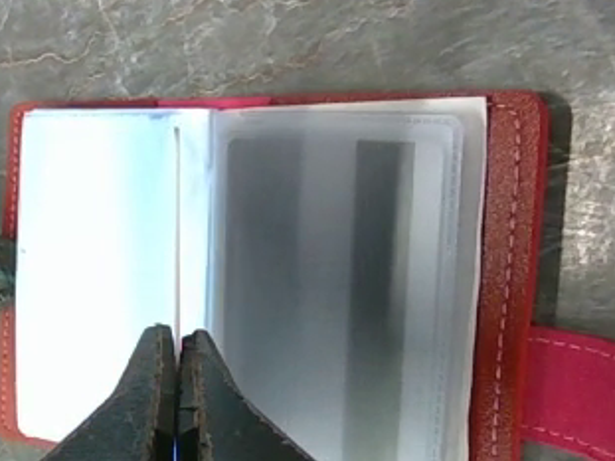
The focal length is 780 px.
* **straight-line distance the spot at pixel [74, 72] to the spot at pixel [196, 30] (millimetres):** 50
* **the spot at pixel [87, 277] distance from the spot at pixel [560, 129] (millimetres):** 120
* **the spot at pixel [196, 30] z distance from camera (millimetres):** 192
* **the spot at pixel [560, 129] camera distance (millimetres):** 143
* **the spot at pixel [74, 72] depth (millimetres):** 222
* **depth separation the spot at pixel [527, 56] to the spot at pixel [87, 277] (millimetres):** 54
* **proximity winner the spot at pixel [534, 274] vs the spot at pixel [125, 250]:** spot at pixel [534, 274]
